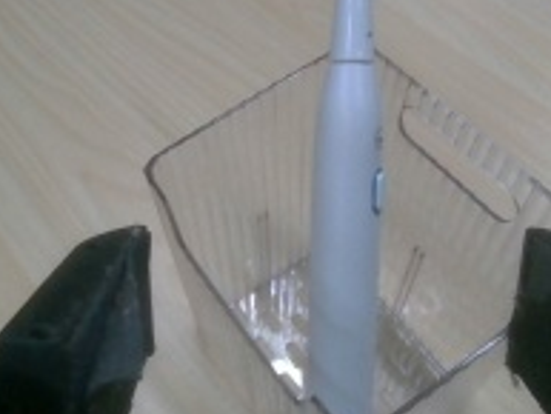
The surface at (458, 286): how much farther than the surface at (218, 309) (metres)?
around 0.037 meters
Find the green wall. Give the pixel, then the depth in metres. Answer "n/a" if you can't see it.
n/a
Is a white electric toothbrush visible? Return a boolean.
true
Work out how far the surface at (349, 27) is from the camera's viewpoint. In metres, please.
around 0.204 meters
